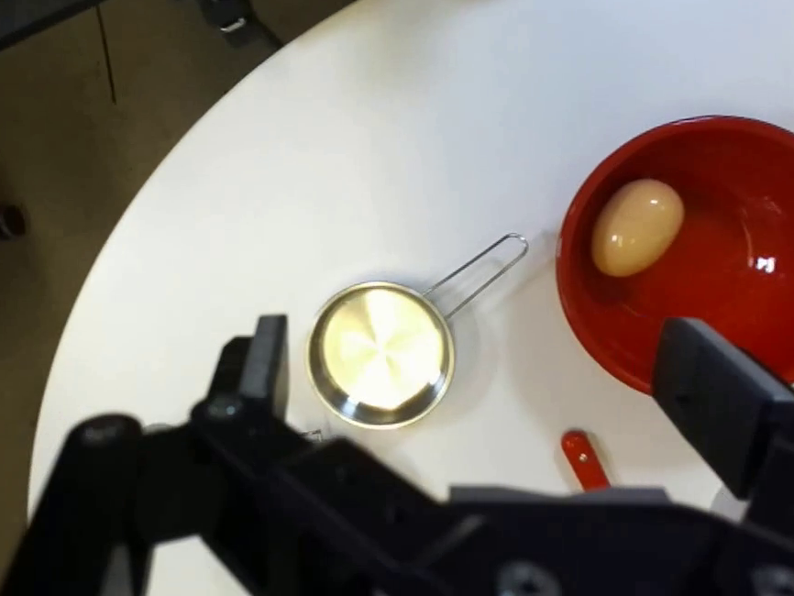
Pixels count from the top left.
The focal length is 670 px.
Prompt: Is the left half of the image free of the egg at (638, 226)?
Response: Yes

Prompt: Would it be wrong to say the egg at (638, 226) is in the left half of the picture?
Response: Yes

